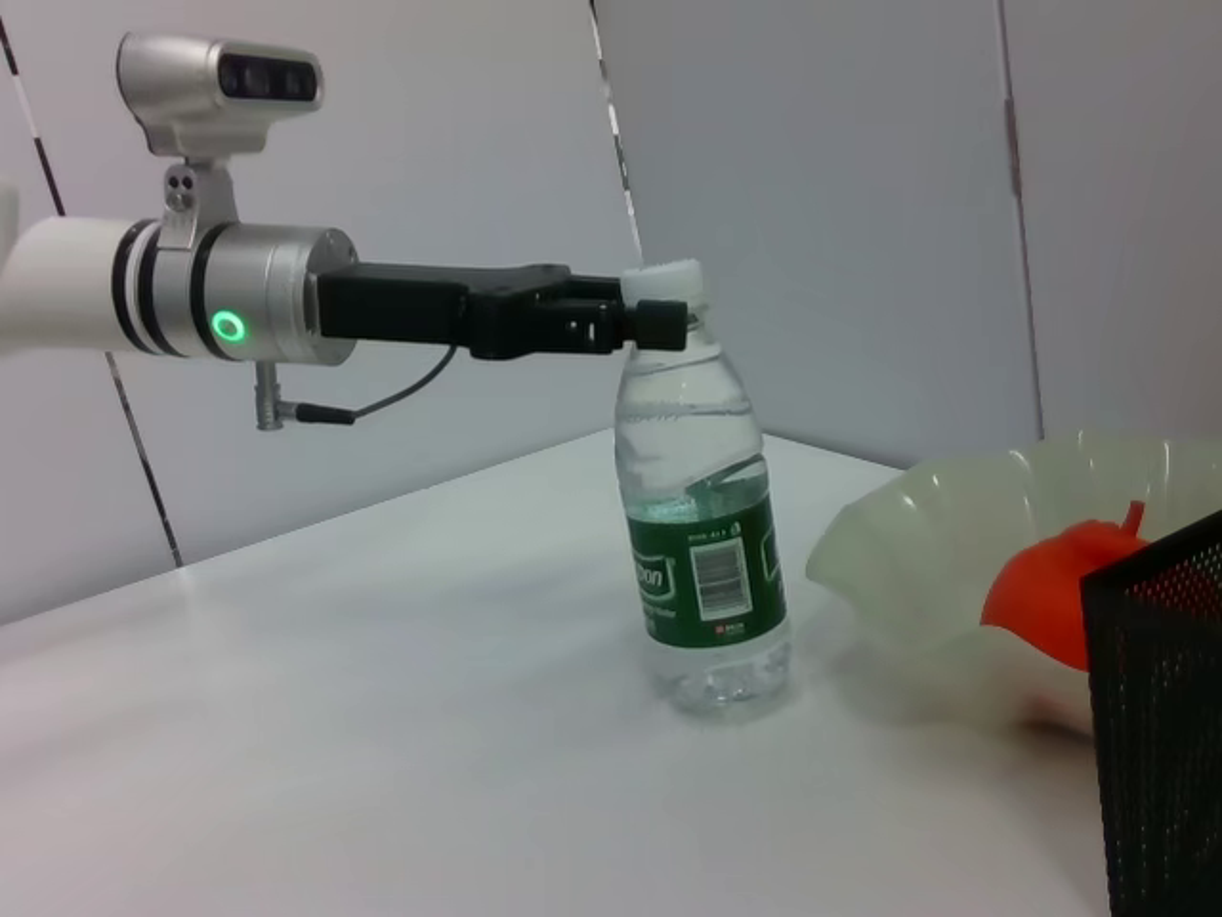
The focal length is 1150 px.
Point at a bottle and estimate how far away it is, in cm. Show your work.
Location: (690, 440)
Edges: (658, 267), (731, 704)
Size in the image = √((731 − 658)² + (704 − 267)²) = 443 px
Actual size ≈ 18.1 cm
Depth = focal length × actual size / size in the image = 1150 × 18.1 / 443 = 47.0 cm
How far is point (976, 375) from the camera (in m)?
0.649
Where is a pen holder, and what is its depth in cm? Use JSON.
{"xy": [1152, 606], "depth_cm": 27.4}
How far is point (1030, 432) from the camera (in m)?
0.628
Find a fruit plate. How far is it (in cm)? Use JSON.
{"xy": [913, 553], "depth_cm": 51.4}
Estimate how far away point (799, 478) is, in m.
0.745
